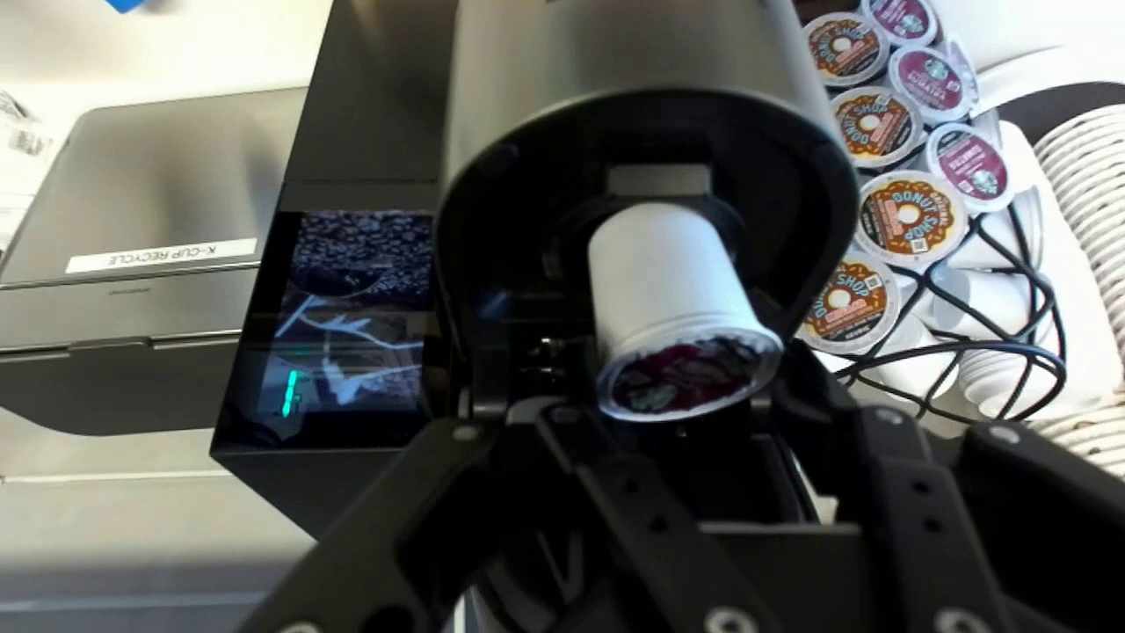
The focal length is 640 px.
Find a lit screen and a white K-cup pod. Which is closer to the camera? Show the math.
Lit screen: at (352, 281), depth ≈ 26.0 cm
White K-cup pod: at (659, 272), depth ≈ 14.7 cm
Compare the depths: 14.7 < 26.0
Closer: white K-cup pod
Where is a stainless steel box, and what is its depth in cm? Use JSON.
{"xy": [177, 193], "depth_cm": 42.8}
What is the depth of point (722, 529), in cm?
9.8
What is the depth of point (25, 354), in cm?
37.4
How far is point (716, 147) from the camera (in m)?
0.159
